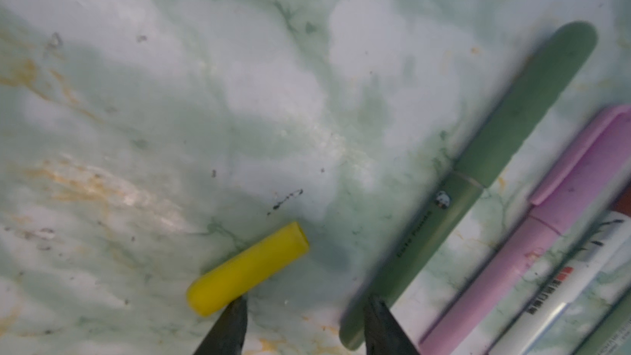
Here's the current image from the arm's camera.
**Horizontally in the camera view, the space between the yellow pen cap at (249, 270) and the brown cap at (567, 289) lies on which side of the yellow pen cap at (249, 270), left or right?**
right

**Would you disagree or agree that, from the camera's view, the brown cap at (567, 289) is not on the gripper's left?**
agree

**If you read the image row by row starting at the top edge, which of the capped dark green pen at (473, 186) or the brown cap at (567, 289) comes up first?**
the capped dark green pen

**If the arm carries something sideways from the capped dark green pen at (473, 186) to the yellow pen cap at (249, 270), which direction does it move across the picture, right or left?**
left

